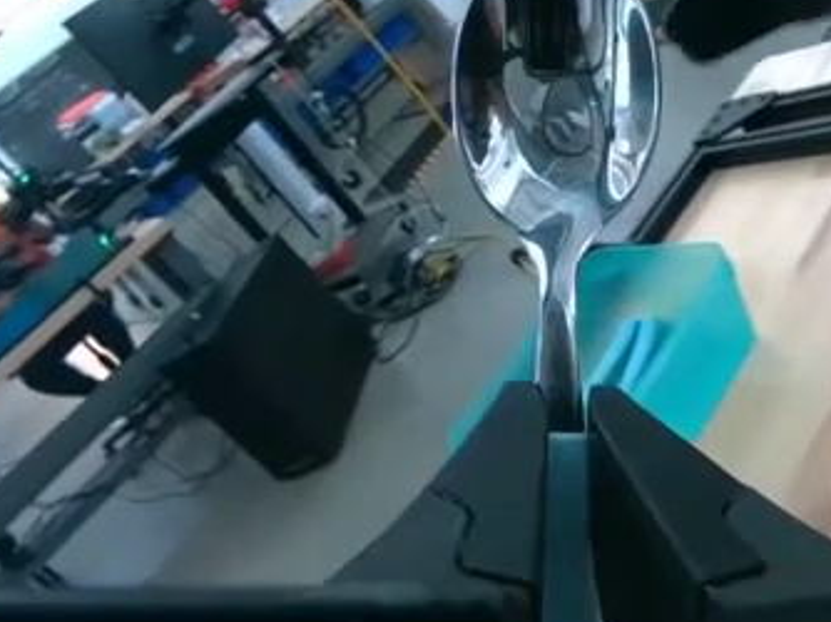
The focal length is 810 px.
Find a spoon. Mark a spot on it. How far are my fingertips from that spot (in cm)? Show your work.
Where the fingertips would meet: at (564, 419), depth ~ 11.0 cm
Spoon: at (558, 58), depth ~ 11.7 cm
Forward = object depth - fingertip depth = 11.7 - 11.0 = 0.7 cm
Right of the fingertips ~ 0.0 cm
Down from the fingertips ~ -5.1 cm
Distance = sqrt(forward**2 + right**2 + down**2) = sqrt(0.7**2 + 0.0**2 + (-5.1)**2) = 5.1 cm
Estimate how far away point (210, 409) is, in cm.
249.6
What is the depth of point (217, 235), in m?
3.537
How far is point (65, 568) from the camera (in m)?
3.172
